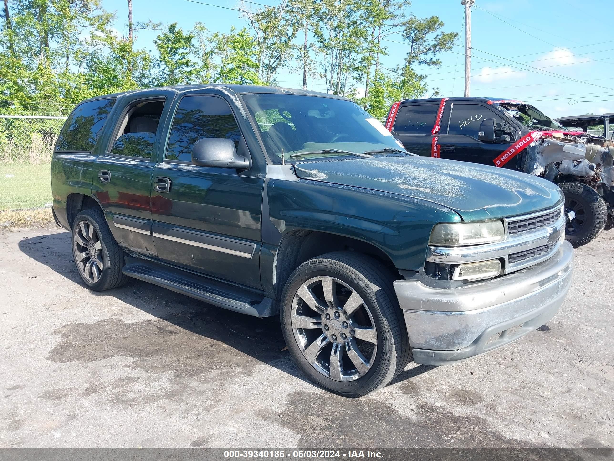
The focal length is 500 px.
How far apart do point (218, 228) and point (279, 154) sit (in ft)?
2.42

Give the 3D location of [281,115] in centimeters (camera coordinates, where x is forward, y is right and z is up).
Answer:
(390, -20, 89)

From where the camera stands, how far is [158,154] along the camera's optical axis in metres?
4.33

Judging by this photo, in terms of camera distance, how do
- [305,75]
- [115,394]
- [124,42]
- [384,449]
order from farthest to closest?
[305,75], [124,42], [115,394], [384,449]

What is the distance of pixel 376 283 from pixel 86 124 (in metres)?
4.03

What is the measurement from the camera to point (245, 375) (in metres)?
3.45

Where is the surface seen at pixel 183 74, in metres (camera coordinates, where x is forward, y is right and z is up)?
(25.27, -6.21, 7.85)

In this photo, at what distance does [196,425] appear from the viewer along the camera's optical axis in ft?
9.27

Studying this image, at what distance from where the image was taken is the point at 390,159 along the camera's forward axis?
380cm

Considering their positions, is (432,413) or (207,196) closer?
(432,413)

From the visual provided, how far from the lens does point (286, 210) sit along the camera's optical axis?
3312mm

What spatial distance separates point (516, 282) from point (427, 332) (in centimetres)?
61

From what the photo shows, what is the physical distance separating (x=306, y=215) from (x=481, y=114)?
6254mm

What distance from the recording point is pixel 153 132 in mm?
4496

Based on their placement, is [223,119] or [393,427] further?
[223,119]

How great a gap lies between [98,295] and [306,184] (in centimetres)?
311

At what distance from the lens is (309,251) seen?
352cm

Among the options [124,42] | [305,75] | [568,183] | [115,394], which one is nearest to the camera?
[115,394]

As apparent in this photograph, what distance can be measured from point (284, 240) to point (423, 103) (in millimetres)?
6573

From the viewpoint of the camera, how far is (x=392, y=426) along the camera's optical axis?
9.28ft

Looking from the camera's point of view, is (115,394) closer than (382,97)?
Yes

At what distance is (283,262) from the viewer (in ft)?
11.4

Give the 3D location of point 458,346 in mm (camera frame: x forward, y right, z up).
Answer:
(2732, 826, -630)
